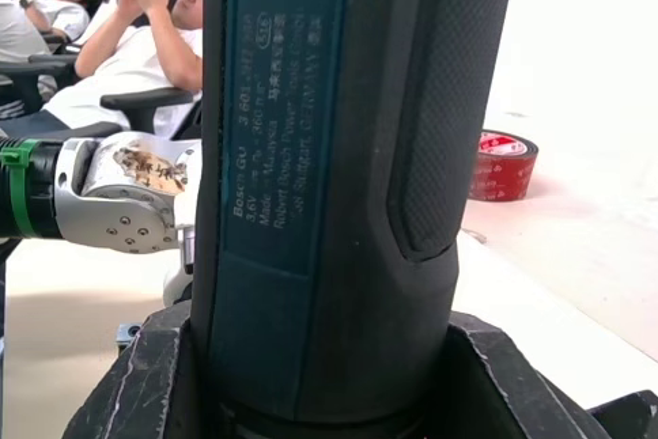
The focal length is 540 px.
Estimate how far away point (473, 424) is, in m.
0.069
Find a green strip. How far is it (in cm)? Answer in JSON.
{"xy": [16, 158], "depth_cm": 27.3}
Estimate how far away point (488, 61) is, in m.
0.061
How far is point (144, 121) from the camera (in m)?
1.300
